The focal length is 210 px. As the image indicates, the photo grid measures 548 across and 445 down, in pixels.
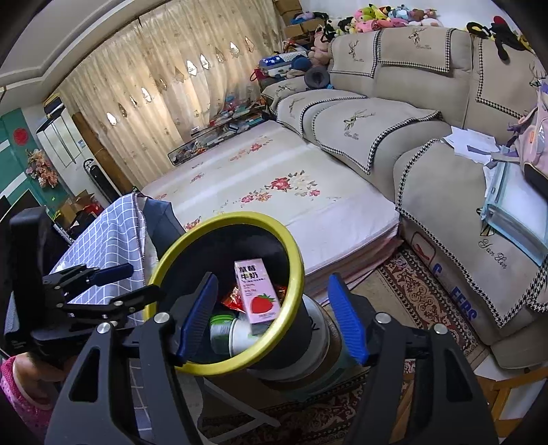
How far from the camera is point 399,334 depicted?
0.061 meters

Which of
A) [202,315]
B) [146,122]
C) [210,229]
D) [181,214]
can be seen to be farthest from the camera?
[146,122]

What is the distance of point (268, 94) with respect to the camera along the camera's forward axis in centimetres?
180.1

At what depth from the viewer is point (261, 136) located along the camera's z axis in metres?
1.886

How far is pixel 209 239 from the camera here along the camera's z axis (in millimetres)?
331

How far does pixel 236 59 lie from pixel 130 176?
6.894ft

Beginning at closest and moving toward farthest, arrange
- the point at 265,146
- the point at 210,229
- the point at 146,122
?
1. the point at 210,229
2. the point at 265,146
3. the point at 146,122

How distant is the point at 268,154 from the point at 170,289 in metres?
1.397

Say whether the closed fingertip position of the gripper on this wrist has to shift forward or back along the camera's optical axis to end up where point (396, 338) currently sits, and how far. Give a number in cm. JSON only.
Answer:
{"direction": "back", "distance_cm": 7.0}

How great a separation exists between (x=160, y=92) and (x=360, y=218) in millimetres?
2658

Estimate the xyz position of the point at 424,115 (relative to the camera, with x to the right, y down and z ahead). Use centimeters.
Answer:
(72.4, -51.8, 70.6)

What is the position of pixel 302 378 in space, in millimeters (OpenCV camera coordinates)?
(68, 344, 372)

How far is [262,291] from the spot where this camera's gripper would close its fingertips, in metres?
0.191

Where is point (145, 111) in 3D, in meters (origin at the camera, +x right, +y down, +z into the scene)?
(-1.608, -1.424, 2.026)

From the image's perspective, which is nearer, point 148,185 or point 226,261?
point 226,261

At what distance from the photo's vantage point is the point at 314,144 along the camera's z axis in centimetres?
137.5

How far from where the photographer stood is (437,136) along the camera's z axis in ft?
2.031

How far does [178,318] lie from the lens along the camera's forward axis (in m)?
0.075

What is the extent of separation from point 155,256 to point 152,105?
2610 millimetres

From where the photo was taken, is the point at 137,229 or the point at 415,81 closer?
the point at 137,229

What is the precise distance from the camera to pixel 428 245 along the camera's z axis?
63.0 centimetres

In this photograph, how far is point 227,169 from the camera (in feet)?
5.321

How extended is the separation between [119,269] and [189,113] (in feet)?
8.837

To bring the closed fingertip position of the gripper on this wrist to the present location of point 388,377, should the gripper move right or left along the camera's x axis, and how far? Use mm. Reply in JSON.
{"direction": "right", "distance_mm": 34}

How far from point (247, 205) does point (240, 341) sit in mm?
944

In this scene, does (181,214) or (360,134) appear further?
(181,214)

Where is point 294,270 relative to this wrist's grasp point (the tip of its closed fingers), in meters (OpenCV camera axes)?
(0.021, 0.012, 0.082)
